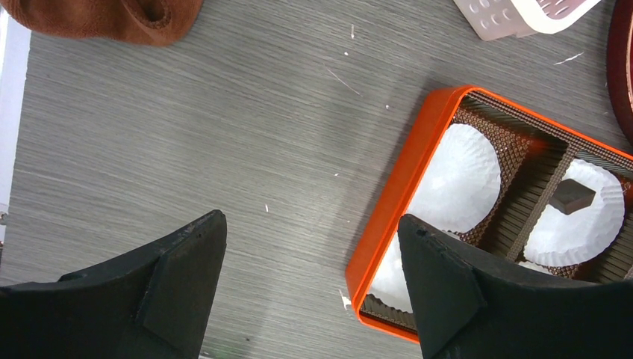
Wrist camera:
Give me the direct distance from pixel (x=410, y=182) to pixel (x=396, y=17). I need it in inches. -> 5.3 inches.
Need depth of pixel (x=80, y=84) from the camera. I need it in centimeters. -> 26.4 centimeters.
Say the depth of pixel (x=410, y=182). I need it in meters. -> 0.240 meters.
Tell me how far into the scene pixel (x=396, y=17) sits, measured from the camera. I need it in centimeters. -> 25.9 centimeters.
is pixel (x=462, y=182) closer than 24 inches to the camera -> Yep.
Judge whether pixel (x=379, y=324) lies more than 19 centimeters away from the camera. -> Yep.
